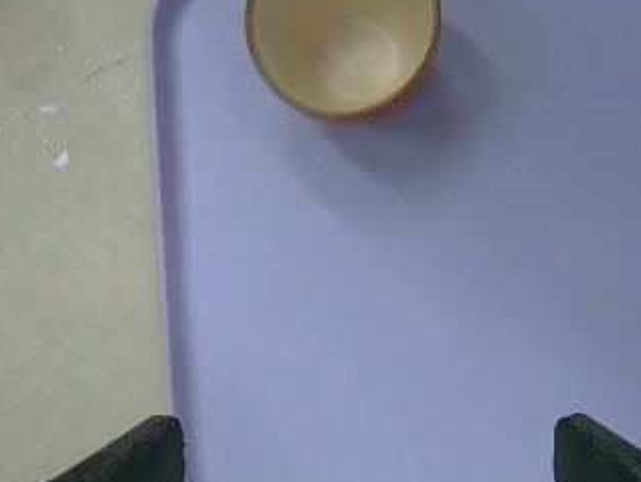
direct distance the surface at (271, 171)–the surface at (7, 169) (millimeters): 115
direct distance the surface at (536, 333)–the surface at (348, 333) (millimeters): 75
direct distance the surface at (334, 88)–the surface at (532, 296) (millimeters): 112
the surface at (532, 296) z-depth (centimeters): 31
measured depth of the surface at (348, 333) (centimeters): 32
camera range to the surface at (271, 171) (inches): 13
